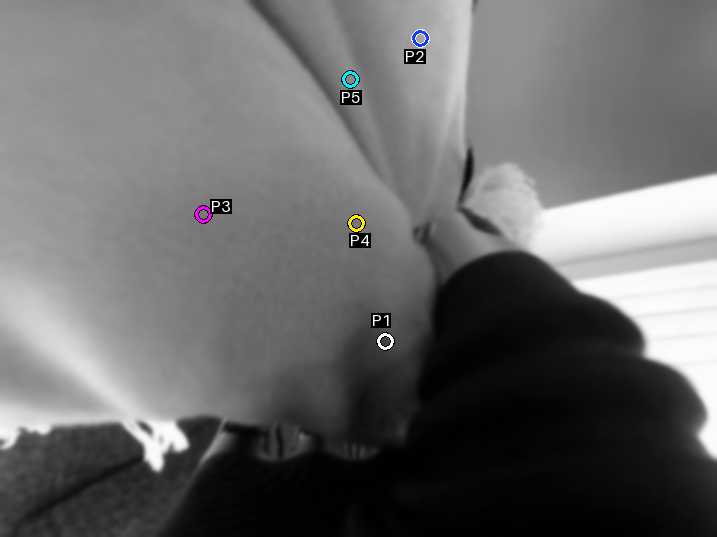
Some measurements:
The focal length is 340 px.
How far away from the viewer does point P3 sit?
2.2 inches.

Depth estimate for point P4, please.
2.6 inches.

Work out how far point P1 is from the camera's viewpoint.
2.6 inches.

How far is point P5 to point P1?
2.2 inches.

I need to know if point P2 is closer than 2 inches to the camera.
No.

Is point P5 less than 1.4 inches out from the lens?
No.

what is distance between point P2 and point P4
1.9 inches.

